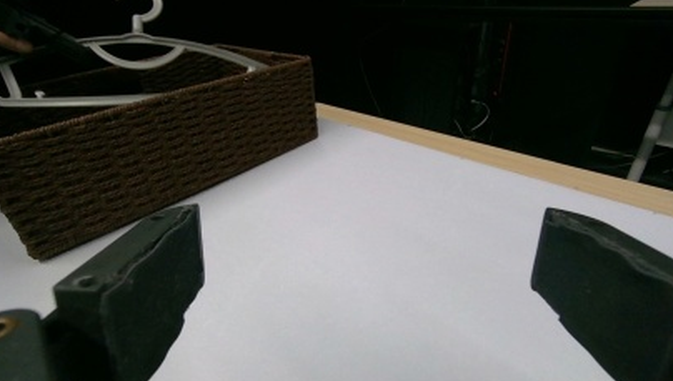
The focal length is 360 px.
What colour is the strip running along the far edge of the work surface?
It is a light tan, wood-like colour.
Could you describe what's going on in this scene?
Two dark gripper jaws are held open over a mostly empty white surface. On the left sits a dark brown woven basket with pale hangers in or over it. The background is dark, with a few cables visible.
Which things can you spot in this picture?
Woven basket, hangers, white tabletop, gripper jaws, cables
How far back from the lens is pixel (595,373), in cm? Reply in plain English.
It's roughly 22.1 cm from the lens.
